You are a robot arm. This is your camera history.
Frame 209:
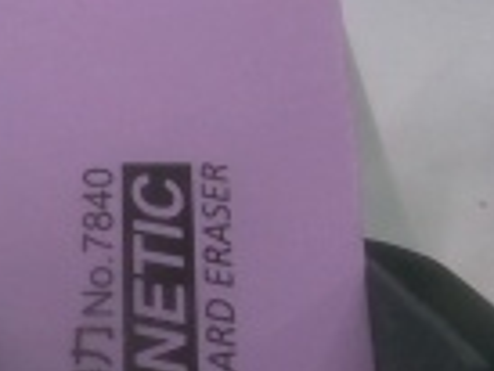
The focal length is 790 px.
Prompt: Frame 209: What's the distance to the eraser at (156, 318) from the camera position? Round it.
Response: 8 centimeters

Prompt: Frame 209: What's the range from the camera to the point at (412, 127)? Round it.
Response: 46 centimeters

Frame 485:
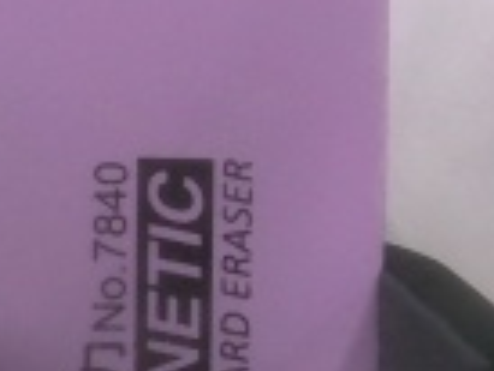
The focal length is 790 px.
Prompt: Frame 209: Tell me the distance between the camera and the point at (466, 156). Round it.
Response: 44 centimeters

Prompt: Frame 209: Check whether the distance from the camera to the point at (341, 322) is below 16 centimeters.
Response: yes

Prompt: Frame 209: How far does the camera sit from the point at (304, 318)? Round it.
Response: 8 centimeters

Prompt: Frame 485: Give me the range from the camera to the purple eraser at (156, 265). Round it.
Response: 8 centimeters

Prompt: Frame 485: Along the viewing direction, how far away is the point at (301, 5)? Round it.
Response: 9 centimeters

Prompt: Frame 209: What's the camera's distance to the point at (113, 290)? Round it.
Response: 8 centimeters

